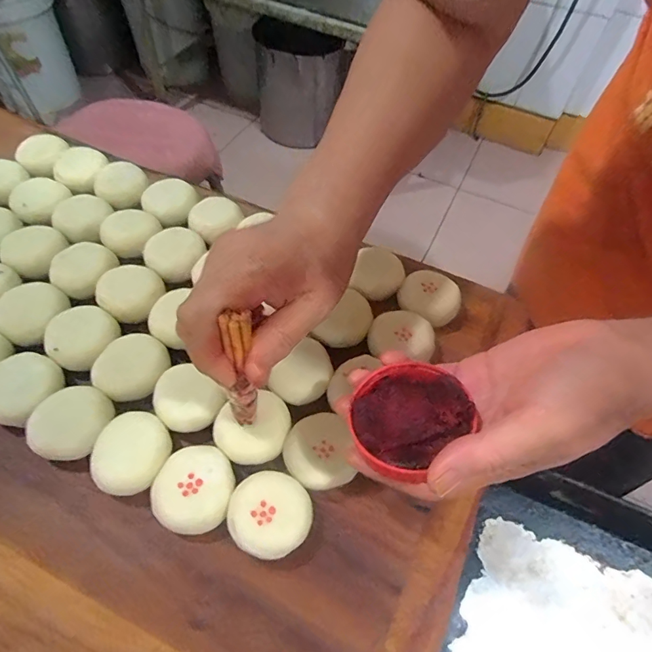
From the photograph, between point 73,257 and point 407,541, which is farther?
point 73,257

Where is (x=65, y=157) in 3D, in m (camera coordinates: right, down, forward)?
(-0.253, -0.164, 0.424)

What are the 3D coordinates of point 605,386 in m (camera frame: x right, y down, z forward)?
(0.124, 0.027, 0.194)

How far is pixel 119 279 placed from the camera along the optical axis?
349mm

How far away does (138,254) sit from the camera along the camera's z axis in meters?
0.384

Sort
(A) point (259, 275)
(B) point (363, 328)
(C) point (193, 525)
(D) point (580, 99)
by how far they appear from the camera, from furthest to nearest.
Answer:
1. (D) point (580, 99)
2. (B) point (363, 328)
3. (C) point (193, 525)
4. (A) point (259, 275)

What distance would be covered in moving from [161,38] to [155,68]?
0.297ft

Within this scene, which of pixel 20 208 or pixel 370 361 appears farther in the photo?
pixel 20 208

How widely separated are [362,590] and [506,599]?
0.216 metres

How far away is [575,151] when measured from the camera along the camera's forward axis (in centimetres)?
48.5

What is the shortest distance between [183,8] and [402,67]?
55.65 inches

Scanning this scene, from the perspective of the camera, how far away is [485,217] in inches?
65.77

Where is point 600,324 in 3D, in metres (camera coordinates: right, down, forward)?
(0.143, -0.001, 0.227)

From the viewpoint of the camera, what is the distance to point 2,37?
1207 millimetres

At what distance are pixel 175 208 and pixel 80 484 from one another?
0.806 ft

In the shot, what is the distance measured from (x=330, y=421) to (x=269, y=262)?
122mm

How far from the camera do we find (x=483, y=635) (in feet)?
1.258

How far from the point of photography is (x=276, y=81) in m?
1.336

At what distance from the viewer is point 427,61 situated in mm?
299

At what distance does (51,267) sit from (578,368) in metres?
0.376

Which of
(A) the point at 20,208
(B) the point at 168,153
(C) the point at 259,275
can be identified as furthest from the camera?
(B) the point at 168,153

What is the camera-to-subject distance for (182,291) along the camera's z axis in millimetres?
346

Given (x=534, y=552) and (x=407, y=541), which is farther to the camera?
(x=534, y=552)
